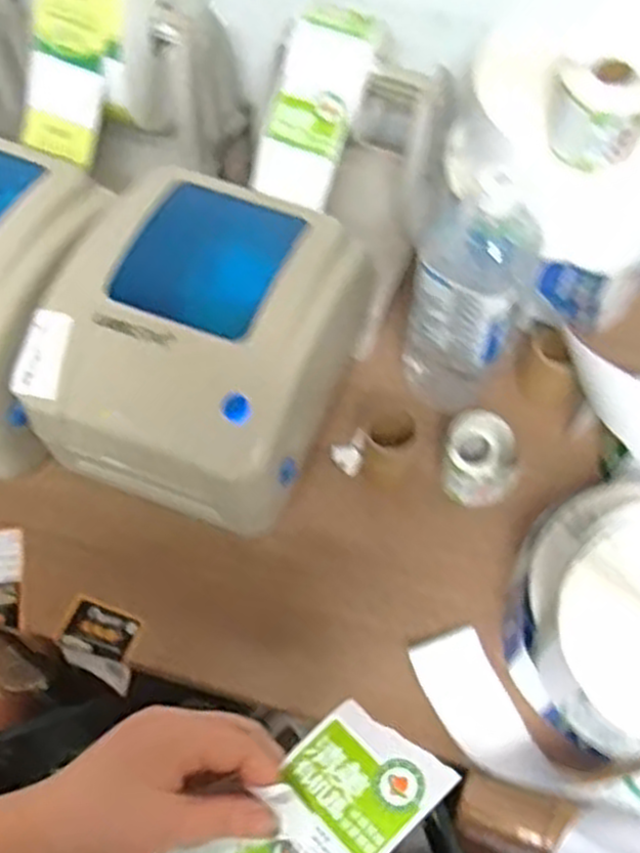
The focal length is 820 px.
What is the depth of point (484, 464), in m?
0.656
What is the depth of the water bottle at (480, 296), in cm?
65.7
